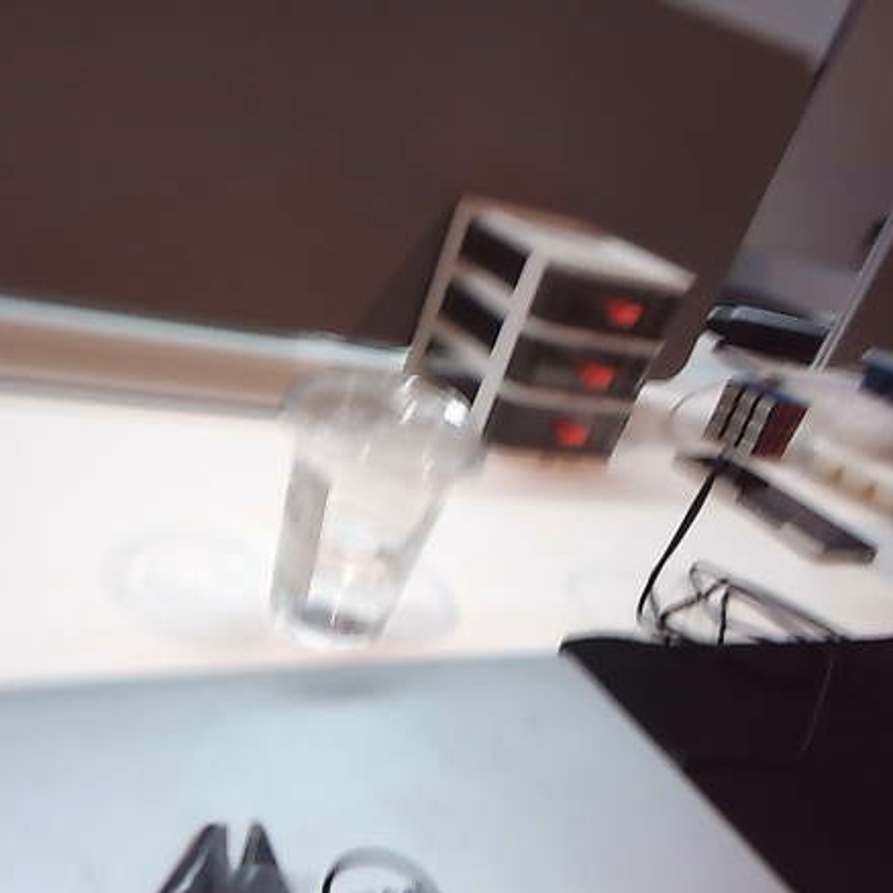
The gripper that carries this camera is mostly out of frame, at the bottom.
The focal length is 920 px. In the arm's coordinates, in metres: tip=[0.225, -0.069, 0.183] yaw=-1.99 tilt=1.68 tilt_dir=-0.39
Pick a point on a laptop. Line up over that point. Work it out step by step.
Laptop: at (66, 818)
Going straight down, the gripper lands: below the picture
Error right in the picture ≈ -0.040 m
Error up in the picture ≈ 0.149 m
Picture right, in the arm's axes = (cos(yaw), sin(yaw)) = (cos(-1.99), sin(-1.99)) = (-0.407, -0.913)
Picture up, in the arm's axes = (-sin(yaw), cos(yaw)) = (0.913, -0.407)
Move = error right * picture right + error up * picture up = -0.040 * (-0.407, -0.913) + 0.149 * (0.913, -0.407) = (0.152, -0.024) m
Target = tip + move = (0.225, -0.069) + (0.152, -0.024) = (0.377, -0.093) m
Distance to move = sqrt(0.152^2 + (-0.024)^2) = 0.154 m
Lined up before the move (within 0.02 m)? 0.154 >= 0.02, so no
